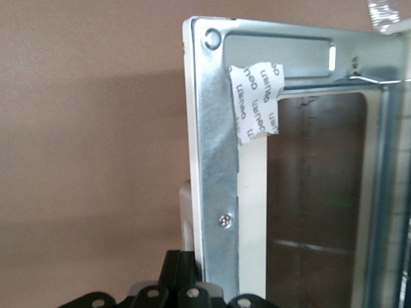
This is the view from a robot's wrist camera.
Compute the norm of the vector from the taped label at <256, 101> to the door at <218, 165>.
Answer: It comes to 32mm.
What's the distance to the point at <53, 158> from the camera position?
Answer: Looks like 239mm.
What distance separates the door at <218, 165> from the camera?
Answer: It's about 130mm away.
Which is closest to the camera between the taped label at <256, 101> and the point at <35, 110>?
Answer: Should be the taped label at <256, 101>.
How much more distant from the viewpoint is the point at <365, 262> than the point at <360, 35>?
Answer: My estimate is 58mm.
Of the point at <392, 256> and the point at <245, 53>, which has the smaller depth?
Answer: The point at <245, 53> is nearer the lens.
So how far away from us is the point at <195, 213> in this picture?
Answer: 132mm from the camera.
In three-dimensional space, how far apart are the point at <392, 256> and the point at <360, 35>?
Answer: roughly 135mm
